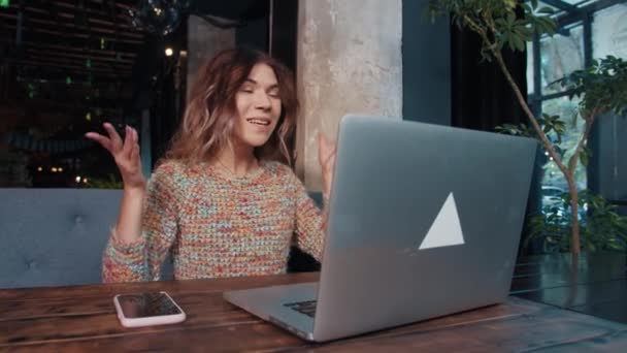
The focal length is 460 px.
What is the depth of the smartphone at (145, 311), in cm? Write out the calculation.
Opposite edges: (116, 312), (182, 308)
Real span parallel to the image plane ~ 9.4 cm
Apparent span = sqrt((182 - 116)**2 + (312 - 308)**2) = 66 px
Distance = focal length * real span / apparent span = 460 * 9.4 / 66 = 65.5 cm
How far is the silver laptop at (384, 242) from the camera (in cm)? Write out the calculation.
Opposite edges: (225, 293), (508, 293)
Real span parallel to the image plane ~ 35.3 cm
Apparent span = 508 - 225 = 283 px
Distance = focal length * real span / apparent span = 460 * 35.3 / 283 = 57.4 cm
